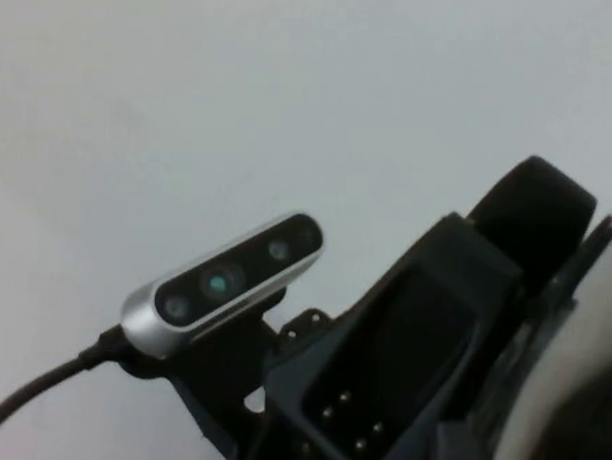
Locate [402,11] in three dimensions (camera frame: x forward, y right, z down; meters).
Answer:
(0.571, 0.065, -0.147)

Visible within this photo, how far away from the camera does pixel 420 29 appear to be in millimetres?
576

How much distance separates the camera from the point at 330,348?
18.7 centimetres

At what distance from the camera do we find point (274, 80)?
1.917 ft

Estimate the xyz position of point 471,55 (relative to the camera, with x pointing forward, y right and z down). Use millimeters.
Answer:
(585, 115, -121)

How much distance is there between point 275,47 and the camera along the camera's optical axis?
57.9 cm

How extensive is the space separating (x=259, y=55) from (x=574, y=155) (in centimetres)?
24.2

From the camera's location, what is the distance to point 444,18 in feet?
1.866

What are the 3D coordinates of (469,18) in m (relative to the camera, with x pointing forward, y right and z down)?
(0.562, 0.108, -0.140)

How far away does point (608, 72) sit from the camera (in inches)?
21.35

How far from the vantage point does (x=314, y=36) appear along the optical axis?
0.577 metres

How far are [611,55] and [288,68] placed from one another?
0.210m

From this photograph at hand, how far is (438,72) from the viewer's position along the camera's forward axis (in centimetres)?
58.9

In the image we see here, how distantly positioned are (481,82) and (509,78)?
19 mm

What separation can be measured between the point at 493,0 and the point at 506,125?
0.321ft

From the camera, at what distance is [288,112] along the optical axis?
23.20 inches
